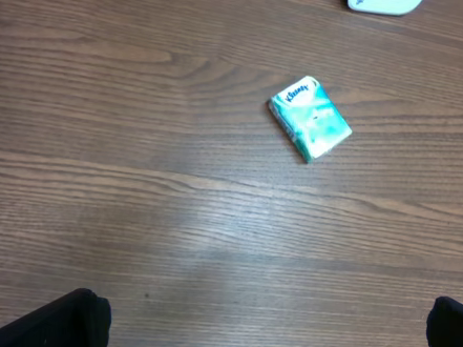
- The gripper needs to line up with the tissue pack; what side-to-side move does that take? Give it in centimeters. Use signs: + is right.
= 4.3
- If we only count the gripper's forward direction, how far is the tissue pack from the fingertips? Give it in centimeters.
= 26.3
